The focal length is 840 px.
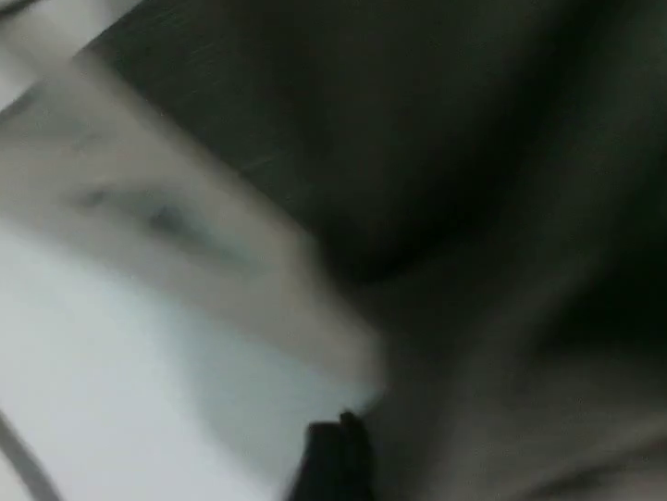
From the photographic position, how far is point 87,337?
0.695 ft

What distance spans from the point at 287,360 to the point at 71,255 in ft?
0.202

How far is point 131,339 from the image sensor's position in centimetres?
21.1

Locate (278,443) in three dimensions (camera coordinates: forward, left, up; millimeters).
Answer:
(216, 14, -50)

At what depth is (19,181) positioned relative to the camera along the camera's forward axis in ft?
0.752

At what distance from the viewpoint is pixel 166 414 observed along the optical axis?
8.47 inches

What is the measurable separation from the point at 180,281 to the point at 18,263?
0.042 m

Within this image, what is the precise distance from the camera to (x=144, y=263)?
0.705 ft

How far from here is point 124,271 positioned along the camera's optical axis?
21.1 cm

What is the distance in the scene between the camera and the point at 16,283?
0.696ft

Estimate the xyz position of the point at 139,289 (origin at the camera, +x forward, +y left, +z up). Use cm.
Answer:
(20.9, 4.9, -1.0)

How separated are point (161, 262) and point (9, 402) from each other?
0.183 feet

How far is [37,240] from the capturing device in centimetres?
21.4

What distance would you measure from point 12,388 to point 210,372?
0.054 meters

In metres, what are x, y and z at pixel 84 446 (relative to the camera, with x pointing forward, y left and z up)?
(0.220, 0.067, -0.053)

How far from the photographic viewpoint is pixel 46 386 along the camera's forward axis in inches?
8.52
